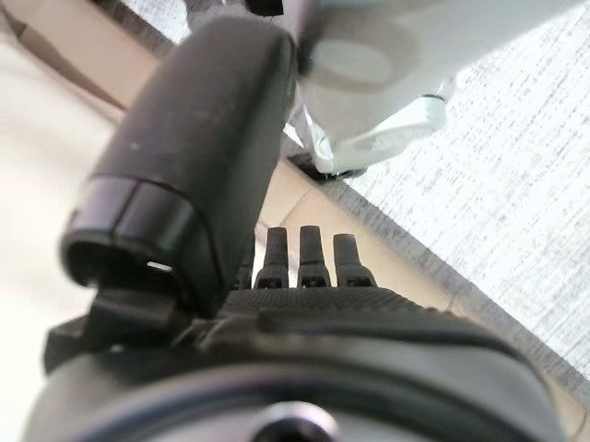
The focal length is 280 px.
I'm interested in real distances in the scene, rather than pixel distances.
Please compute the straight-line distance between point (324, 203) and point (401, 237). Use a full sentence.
The straight-line distance between point (324, 203) and point (401, 237) is 10.7 inches.
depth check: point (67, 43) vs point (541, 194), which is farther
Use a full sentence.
From the camera's viewpoint, the farther of point (67, 43) and point (541, 194) is point (541, 194).
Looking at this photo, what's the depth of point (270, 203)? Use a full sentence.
Looking through the camera, point (270, 203) is about 15.8 inches away.
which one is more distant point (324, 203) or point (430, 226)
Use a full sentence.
Of point (324, 203) and point (430, 226), the camera is farther from point (430, 226).
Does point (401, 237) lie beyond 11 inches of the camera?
Yes
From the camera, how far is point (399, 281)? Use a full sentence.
The distance between the lens and point (399, 281) is 15.1 inches.
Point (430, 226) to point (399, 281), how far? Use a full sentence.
Point (430, 226) and point (399, 281) sit about 9.6 inches from each other.
